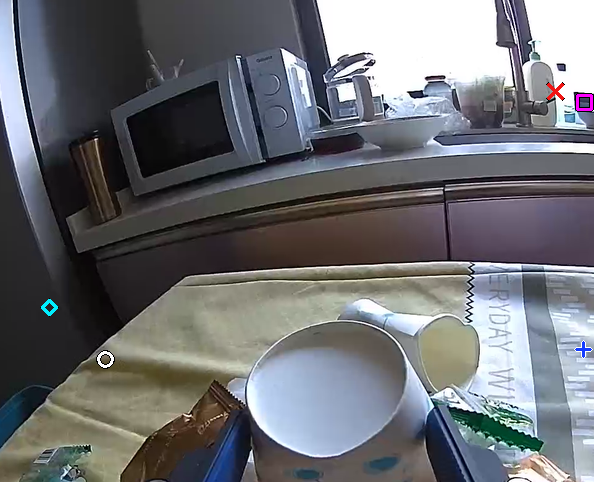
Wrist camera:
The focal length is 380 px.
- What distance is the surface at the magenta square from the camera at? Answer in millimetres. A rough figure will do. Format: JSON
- {"value_mm": 930}
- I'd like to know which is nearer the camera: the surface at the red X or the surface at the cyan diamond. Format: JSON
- {"value": "surface at the cyan diamond"}
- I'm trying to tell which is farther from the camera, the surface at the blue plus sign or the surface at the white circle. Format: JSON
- {"value": "surface at the white circle"}
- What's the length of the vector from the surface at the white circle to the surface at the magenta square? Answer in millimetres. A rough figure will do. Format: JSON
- {"value_mm": 1402}
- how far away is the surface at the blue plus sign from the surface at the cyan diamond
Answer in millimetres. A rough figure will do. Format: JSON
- {"value_mm": 915}
